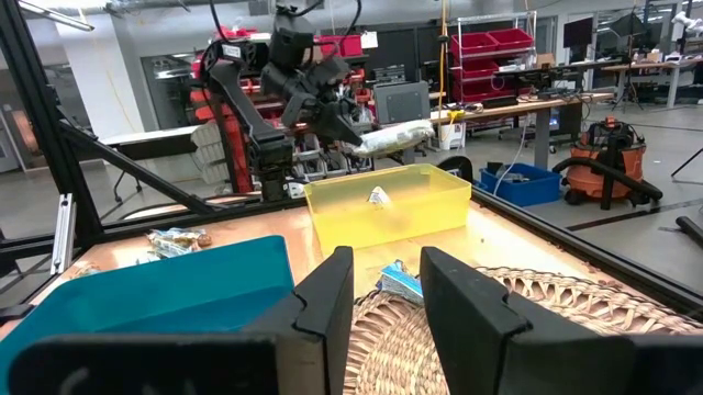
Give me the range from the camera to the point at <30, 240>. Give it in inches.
approx. 27.4 in

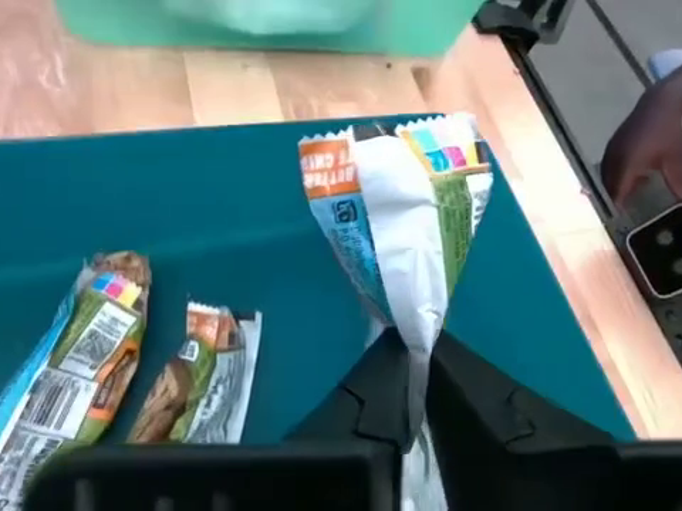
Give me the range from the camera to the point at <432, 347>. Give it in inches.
approx. 3.6 in

